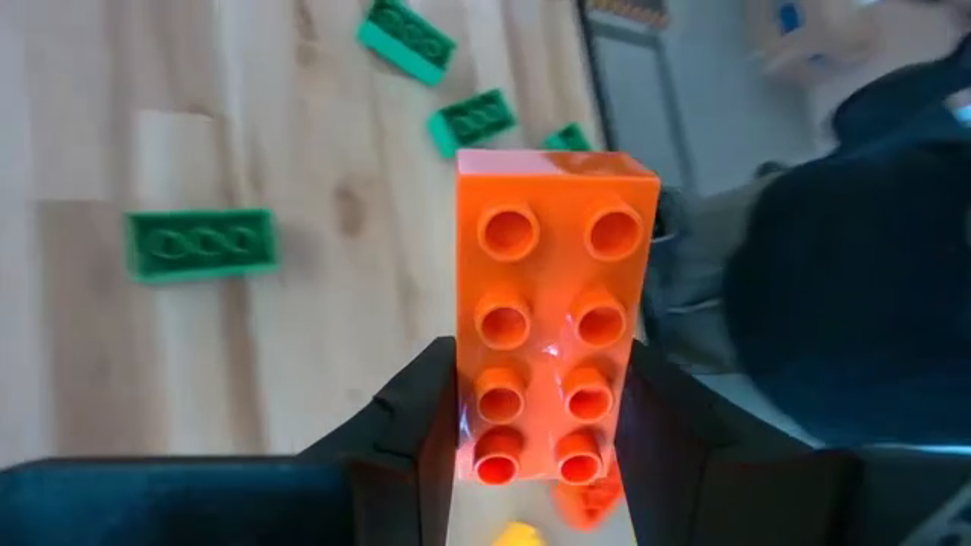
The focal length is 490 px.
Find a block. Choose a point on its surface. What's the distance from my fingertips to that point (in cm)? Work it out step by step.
Where the fingertips would meet: pixel (534, 363), depth ≈ 11.0 cm
Block: pixel (190, 244), depth ≈ 24.2 cm
Forward = object depth - fingertip depth = 24.2 - 11.0 = 13.2 cm
Right of the fingertips ≈ -15.8 cm
Down from the fingertips ≈ -3.5 cm
Straight-line distance = √(forward² + right² + down²) = √(13.2² + (-15.8)² + (-3.5)²) = 20.9 cm
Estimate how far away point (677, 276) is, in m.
0.486
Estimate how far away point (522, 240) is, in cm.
7.8
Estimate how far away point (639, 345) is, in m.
0.100
